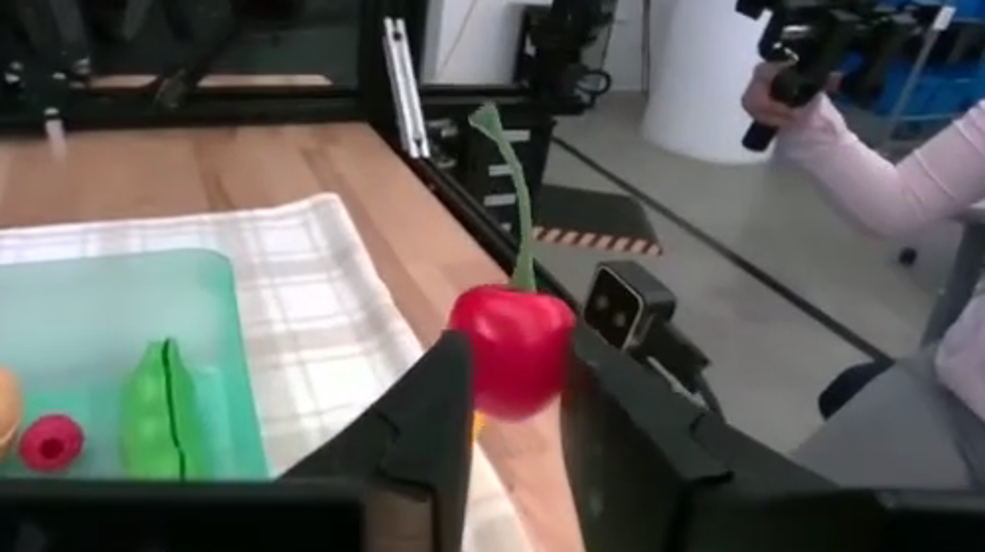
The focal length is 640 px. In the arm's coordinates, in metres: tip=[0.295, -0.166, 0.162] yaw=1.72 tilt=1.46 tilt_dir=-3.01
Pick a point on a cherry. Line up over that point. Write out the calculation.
Cherry: pixel (512, 351)
Going straight down, the gripper lands at: (518, 360)
Error right in the picture ≈ -0.001 m
Error up in the picture ≈ -0.001 m
Picture right, in the arm's axes = (cos(yaw), sin(yaw)) = (cos(1.72), sin(1.72)) = (-0.149, 0.989)
Picture up, in the arm's axes = (-sin(yaw), cos(yaw)) = (-0.989, -0.149)
Move = error right × picture right + error up × picture up = -0.001 × (-0.149, 0.989) + (-0.001) × (-0.989, -0.149) = (0.001, -0.001) m
Goal = tip + move = (0.295, -0.166) + (0.001, -0.001) = (0.296, -0.167) m
Length of the move = √(0.001² + (-0.001)²) = 0.001 m
Lined up before the move (within 0.02 m)? 0.001 < 0.02, so yes
